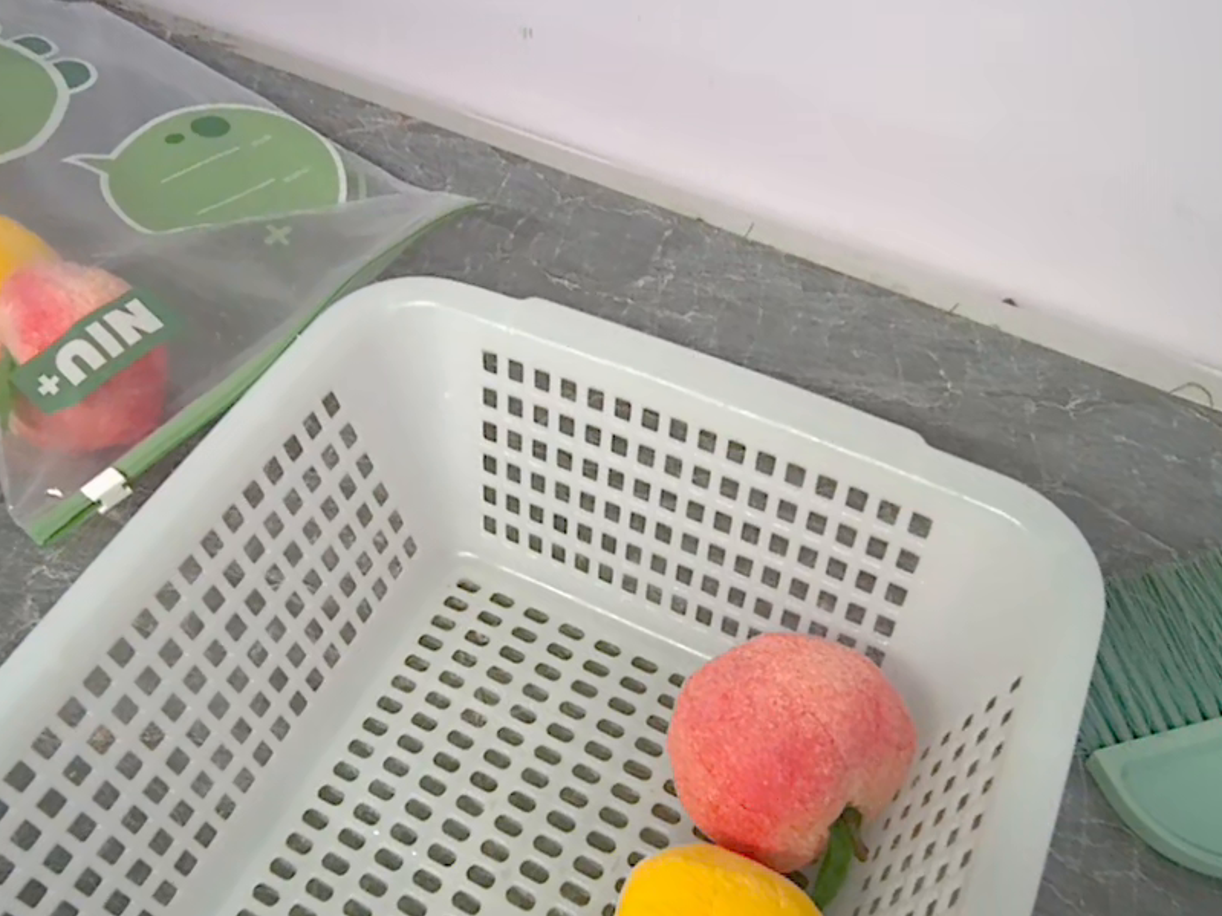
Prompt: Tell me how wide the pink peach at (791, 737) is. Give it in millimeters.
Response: 72 millimeters

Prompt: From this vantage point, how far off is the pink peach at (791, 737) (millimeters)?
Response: 304 millimeters

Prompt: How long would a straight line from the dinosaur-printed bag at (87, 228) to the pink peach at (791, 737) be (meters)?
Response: 0.381 meters

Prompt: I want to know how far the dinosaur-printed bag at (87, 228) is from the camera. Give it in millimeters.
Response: 463 millimeters

